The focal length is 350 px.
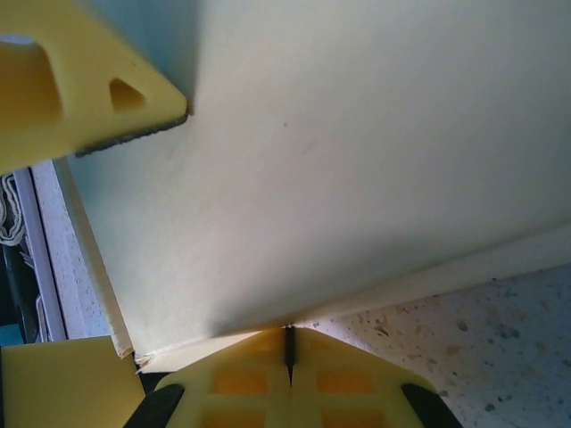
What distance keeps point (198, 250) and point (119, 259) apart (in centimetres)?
3.3

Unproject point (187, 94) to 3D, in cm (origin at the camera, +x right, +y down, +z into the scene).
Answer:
(-1.8, -2.3, 6.4)

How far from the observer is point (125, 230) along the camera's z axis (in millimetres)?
94

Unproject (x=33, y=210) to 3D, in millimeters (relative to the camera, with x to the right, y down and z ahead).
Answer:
(-256, -7, 350)

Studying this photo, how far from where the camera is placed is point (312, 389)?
6.2cm

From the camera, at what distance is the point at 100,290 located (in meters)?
0.107

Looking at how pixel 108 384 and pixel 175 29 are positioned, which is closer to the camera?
pixel 175 29

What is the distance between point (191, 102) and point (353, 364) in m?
0.060

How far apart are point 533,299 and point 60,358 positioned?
0.139m

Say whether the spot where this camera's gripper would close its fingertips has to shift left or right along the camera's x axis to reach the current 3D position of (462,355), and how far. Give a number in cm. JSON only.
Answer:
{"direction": "right", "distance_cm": 3.8}

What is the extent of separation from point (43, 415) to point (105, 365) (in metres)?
0.020

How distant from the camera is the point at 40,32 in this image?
1.46 inches

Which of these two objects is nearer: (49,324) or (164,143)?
(164,143)

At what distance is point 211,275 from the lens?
8.0cm

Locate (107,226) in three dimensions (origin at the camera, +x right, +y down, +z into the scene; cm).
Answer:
(-5.1, 0.3, 9.9)

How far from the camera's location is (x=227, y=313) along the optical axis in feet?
0.260

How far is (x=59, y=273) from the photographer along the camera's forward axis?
0.352m

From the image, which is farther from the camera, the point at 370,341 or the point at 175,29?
the point at 370,341

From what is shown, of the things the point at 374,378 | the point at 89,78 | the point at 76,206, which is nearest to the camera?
the point at 89,78

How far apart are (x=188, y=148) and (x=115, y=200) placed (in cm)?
4.0

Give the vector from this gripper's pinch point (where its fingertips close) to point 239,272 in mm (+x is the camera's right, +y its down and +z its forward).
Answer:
(-11, -23, -20)

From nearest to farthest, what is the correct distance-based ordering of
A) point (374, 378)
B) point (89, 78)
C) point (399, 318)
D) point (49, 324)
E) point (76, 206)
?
point (89, 78)
point (374, 378)
point (399, 318)
point (76, 206)
point (49, 324)

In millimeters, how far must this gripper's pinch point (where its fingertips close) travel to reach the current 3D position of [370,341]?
21

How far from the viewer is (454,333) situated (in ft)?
0.253

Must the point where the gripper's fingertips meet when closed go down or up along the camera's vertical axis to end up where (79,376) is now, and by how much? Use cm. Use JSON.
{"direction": "down", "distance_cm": 1.8}

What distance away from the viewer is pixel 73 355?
0.120 m

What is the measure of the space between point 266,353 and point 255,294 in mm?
15
